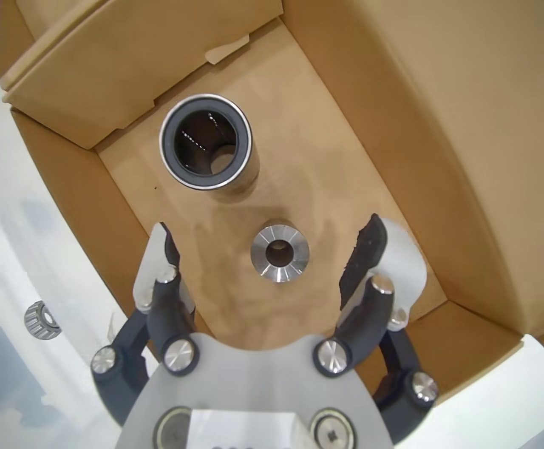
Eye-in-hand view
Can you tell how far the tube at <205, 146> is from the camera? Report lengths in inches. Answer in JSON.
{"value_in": 5.8}
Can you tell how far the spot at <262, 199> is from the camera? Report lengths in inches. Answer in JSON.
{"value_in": 6.8}
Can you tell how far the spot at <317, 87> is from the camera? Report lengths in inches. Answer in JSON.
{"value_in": 6.4}
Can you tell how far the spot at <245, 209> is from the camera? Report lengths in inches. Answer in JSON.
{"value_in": 6.9}
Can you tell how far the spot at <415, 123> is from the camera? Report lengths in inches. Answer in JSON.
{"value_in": 4.2}
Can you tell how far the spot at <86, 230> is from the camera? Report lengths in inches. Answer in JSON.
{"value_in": 4.9}
